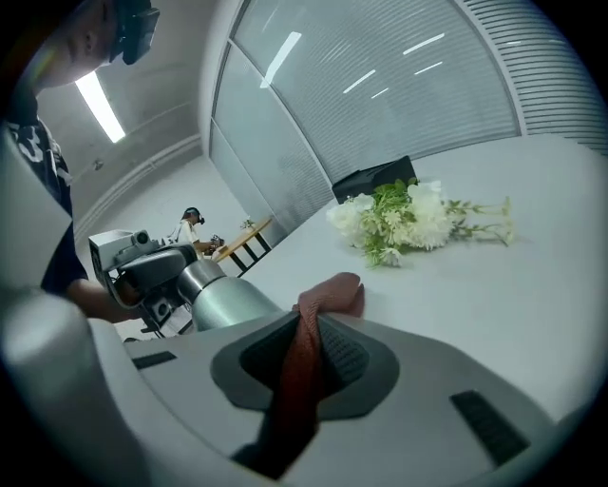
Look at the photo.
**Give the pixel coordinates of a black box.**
[374, 179]

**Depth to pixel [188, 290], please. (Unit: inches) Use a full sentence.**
From the lens, pixel [188, 290] is about 4.5 inches away.

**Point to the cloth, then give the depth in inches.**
[328, 299], 4.4 inches

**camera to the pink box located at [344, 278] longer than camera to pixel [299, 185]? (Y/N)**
No pink box in view, so I can't say.

